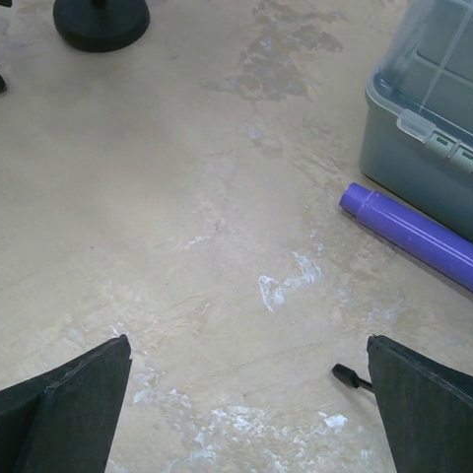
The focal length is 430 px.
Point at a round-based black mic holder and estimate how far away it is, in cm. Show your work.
Pixel: (101, 25)
Edges: (55, 26), (147, 26)
Size in pixels = 147 - 55 = 92 px
Actual size ≈ 10.4 cm
Distance from the camera = focal length · actual size / size in pixels = 430 · 10.4 / 92 = 48.6 cm
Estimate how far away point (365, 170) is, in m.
0.407
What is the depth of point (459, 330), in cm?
35.1
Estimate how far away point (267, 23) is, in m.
0.518
